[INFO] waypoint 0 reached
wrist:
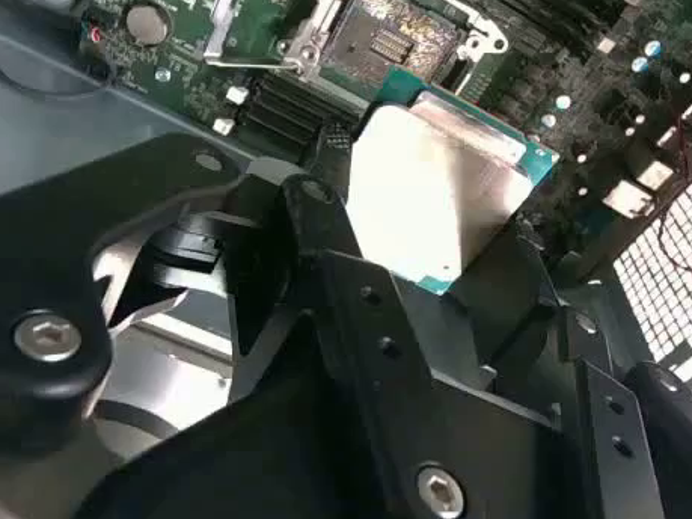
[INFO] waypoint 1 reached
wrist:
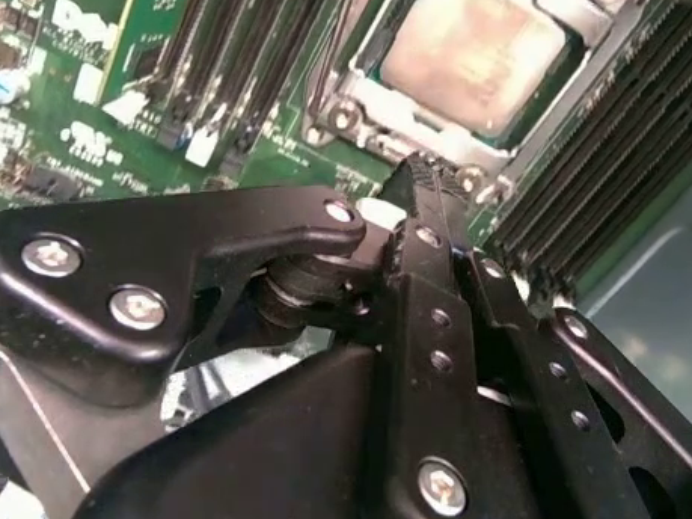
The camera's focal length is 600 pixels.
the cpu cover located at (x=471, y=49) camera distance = 166 mm
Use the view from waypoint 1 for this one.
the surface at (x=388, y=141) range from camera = 187 mm
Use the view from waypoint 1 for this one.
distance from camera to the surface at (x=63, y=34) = 181 mm
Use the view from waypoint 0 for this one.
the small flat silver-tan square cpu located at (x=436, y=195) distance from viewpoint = 142 mm
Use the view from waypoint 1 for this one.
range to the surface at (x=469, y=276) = 121 mm
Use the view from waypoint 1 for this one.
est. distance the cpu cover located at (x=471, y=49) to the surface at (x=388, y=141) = 38 mm
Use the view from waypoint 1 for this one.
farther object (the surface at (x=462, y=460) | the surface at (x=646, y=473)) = The surface at (x=646, y=473)
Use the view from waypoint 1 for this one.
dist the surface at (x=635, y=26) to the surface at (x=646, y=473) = 127 mm
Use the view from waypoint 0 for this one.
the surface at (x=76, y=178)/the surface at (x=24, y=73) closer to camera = The surface at (x=76, y=178)
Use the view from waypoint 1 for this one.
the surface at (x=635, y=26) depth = 165 mm
